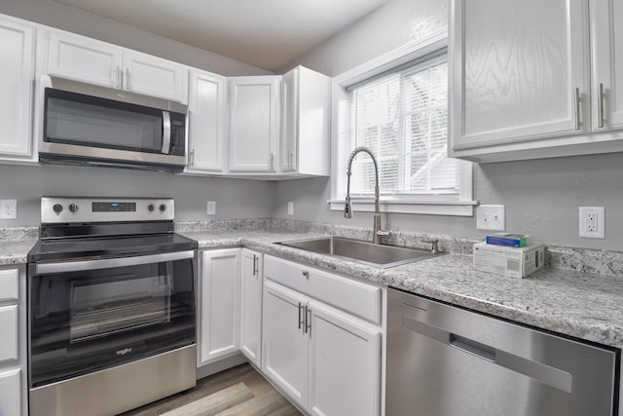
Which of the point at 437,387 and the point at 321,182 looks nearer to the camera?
the point at 437,387

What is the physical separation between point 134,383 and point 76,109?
1.59m

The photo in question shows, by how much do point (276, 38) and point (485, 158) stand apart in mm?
1905

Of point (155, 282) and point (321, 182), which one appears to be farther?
point (321, 182)

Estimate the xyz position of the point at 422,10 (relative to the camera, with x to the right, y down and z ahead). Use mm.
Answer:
(656, -1163, 1739)

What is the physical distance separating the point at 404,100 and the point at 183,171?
1647mm

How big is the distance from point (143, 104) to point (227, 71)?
1.04m

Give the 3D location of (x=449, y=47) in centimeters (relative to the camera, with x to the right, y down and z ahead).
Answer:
(60, -70, 128)

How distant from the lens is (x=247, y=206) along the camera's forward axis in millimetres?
2832

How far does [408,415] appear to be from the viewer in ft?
3.50

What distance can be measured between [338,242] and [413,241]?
56cm

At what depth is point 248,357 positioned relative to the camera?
200 cm

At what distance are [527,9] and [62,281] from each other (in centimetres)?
230

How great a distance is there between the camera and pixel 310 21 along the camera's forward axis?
2.19 m

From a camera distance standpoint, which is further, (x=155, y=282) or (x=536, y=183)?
(x=155, y=282)

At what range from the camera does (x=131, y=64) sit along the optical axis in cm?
193

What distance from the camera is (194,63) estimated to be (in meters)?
2.54

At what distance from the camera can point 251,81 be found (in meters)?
2.37

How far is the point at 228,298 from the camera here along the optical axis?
203cm

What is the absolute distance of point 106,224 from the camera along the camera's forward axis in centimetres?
205

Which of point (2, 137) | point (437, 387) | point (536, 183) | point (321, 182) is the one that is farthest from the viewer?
point (321, 182)

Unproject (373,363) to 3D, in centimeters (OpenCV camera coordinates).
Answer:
(25, 62, 118)

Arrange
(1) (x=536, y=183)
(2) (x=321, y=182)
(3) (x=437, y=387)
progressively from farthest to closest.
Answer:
(2) (x=321, y=182)
(1) (x=536, y=183)
(3) (x=437, y=387)
